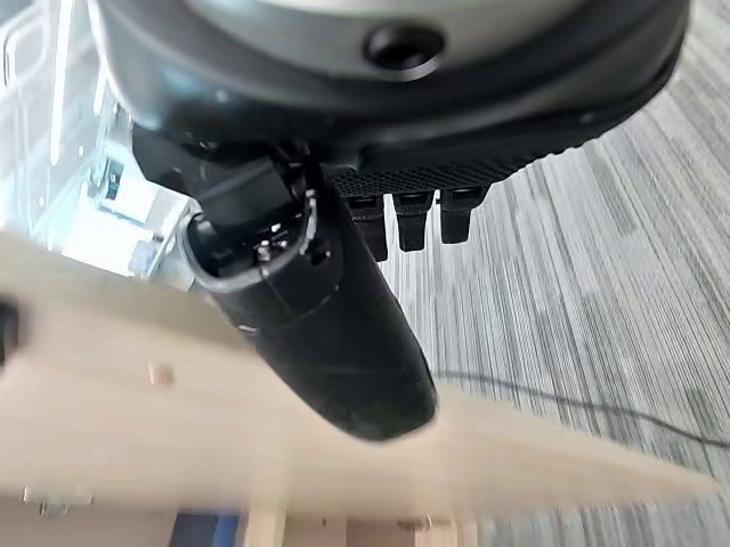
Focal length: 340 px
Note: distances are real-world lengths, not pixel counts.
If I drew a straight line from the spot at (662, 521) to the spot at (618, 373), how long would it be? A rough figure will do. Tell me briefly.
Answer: The distance is about 24 cm.
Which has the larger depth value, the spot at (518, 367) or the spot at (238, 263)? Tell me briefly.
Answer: The more distant is the spot at (518, 367).
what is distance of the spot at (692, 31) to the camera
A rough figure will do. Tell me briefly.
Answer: That's 77 cm.
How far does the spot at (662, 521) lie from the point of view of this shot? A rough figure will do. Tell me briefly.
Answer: 53 cm, roughly.
